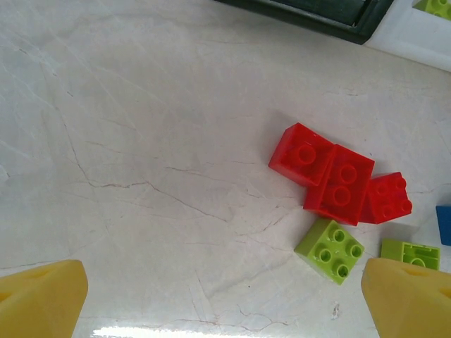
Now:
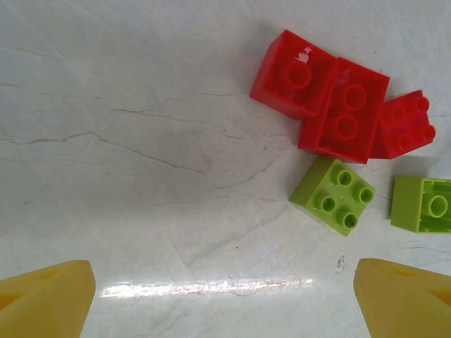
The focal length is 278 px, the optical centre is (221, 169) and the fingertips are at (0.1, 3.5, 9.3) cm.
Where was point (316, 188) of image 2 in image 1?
[316, 242]
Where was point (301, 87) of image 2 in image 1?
[308, 163]
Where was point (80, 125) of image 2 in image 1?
[141, 177]
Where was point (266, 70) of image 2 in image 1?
[282, 148]
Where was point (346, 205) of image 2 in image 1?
[340, 258]
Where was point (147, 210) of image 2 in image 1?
[181, 247]
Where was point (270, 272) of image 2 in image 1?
[275, 311]
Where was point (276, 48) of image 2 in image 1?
[290, 134]
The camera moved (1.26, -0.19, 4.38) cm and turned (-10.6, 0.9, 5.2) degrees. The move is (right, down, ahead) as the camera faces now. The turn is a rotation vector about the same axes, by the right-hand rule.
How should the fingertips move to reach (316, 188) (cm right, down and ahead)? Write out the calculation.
Same point in image 1: (316, 242)
Lens distortion: small
Without the rotation = (316, 242) rotated by (10.6, -0.9, -5.2) degrees = (312, 181)
Shift in y = 181 - 188 = -7 px, too small to triangulate
Depth by eye ≈ 14.4 cm
Right of the camera = (x - centre x) × depth / focal length = (316 - 221) × 14.4 / 278 = 4.9 cm
Down from the camera = (y - centre y) × depth / focal length = (188 - 169) × 14.4 / 278 = 1.0 cm
From the fingertips = (right, down, depth) - fingertips = (4.9, 1.0, 14.4) - (0.1, 3.5, 9.3) = (4.8, -2.5, 5.1) cm
Between the fingers? no
